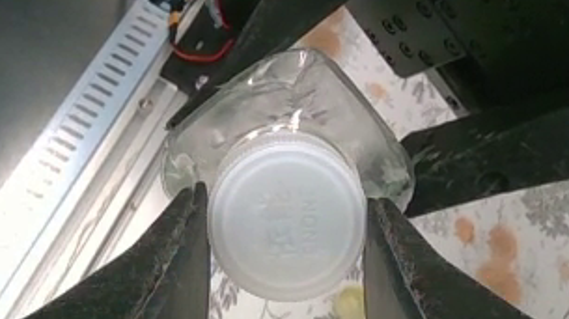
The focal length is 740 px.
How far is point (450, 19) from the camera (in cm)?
22.1
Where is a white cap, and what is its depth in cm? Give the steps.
Location: (286, 196)
Opposite edges: (287, 131), (287, 299)
Span in pixels = 299 − 131 = 168 px
True span ≈ 3.3 cm
Distance = focal length × true span ÷ span in pixels = 740 × 3.3 ÷ 168 = 14.5 cm
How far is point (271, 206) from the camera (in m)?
0.14
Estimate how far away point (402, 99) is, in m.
0.68
